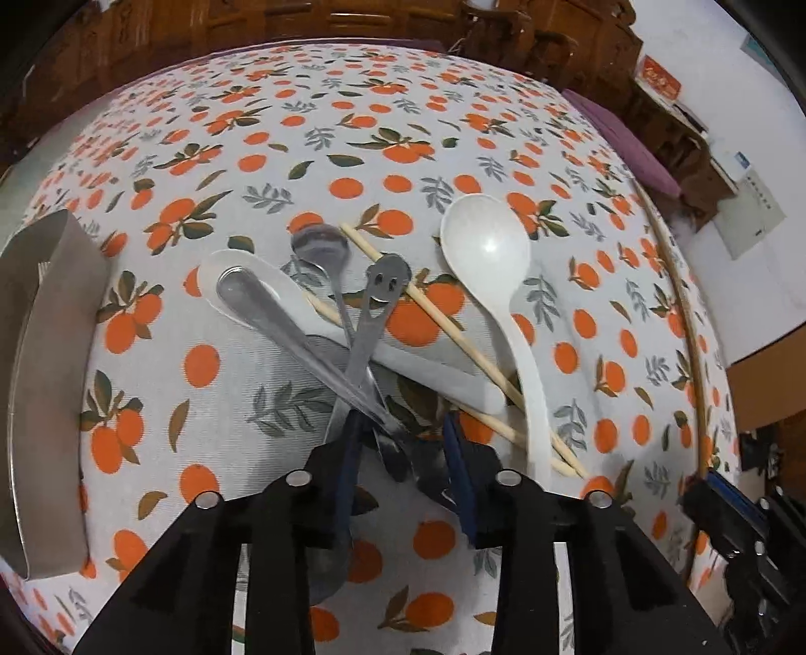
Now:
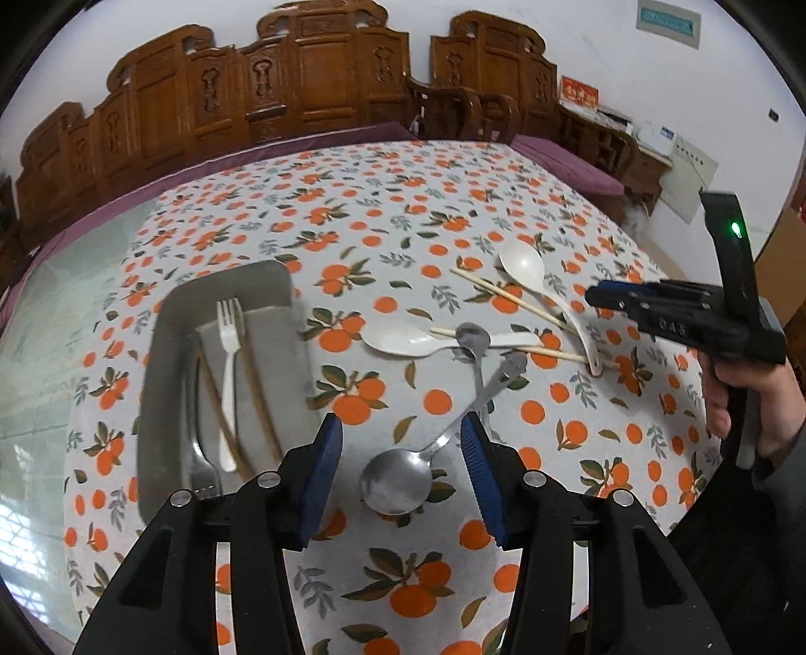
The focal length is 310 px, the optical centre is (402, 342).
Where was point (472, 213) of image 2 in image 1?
[449, 142]
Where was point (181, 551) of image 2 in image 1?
on the gripper
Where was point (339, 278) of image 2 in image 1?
[174, 223]
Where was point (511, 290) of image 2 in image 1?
[440, 294]
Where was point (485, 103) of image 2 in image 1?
[543, 41]
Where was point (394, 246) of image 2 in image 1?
[279, 173]
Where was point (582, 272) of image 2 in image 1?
[599, 288]
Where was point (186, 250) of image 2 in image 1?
[87, 165]
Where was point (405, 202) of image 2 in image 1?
[352, 110]
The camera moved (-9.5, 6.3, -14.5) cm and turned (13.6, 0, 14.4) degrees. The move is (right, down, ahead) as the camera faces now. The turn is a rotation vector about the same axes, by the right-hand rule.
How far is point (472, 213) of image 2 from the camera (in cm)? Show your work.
In image 1: (449, 142)
Lens distortion: too large to triangulate
Depth ≈ 40.3 cm
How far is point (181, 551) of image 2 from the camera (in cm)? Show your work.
In image 1: it moves with the camera, so can't triangulate
Depth ≈ 4.5 cm
